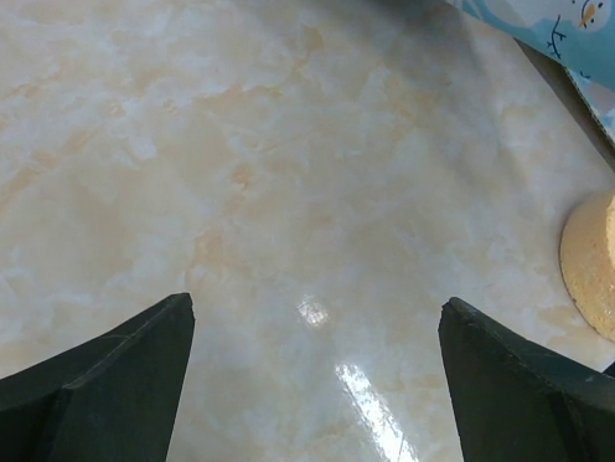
In camera coordinates, the spot at <115, 31> has a depth of 28.4cm.
Between the spot at <128, 355> and the spot at <531, 86>, the object deeper in the scene is the spot at <531, 86>.
The picture puts the spot at <558, 309> at a depth of 30.1cm.
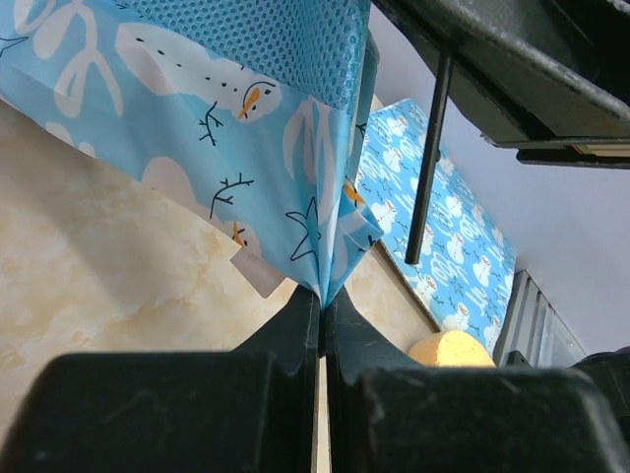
In camera coordinates, the spot at <281, 321> has a depth of 9.7cm.
Between the spot at <554, 249> and the spot at <429, 373>, the object deeper in the scene is the spot at <554, 249>.
The picture puts the spot at <196, 322> at a depth of 24.9cm.
